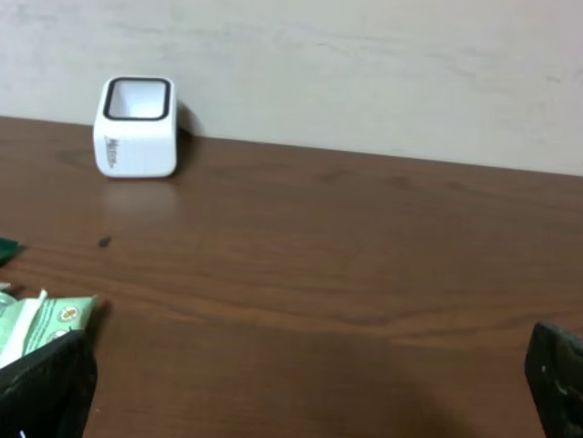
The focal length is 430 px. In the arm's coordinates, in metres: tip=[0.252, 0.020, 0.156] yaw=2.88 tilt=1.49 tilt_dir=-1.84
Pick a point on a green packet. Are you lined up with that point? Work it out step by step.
Green packet: at (11, 324)
Going straight down, the gripper lands: below the picture
Error right in the picture ≈ -0.177 m
Error up in the picture ≈ 0.132 m
Picture right, in the arm's axes = (cos(yaw), sin(yaw)) = (cos(2.88), sin(2.88)) = (-0.966, 0.259)
Picture up, in the arm's axes = (-sin(yaw), cos(yaw)) = (-0.259, -0.966)
Move = error right · picture right + error up · picture up = -0.177 · (-0.966, 0.259) + 0.132 · (-0.259, -0.966) = (0.137, -0.173) m
Goal = tip + move = (0.252, 0.020) + (0.137, -0.173) = (0.389, -0.153) m
Distance to move = √(0.137² + (-0.173)²) = 0.221 m
Lined up (within 0.02 m)? 0.221 ≥ 0.02, so no
